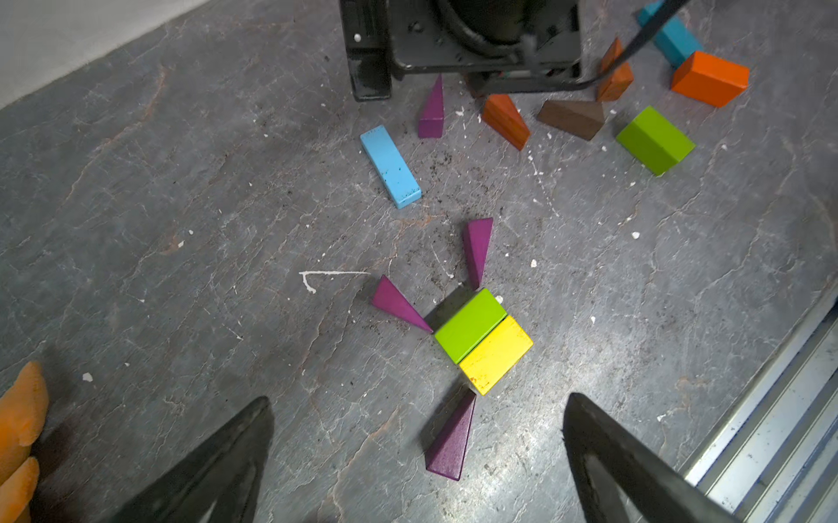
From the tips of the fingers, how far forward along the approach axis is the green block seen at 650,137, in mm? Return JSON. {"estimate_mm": 251}
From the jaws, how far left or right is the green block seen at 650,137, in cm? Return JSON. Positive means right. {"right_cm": 23.7}
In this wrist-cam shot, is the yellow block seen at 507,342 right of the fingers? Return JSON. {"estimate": true}
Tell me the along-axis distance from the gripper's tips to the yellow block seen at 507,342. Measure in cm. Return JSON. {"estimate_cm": 12.1}
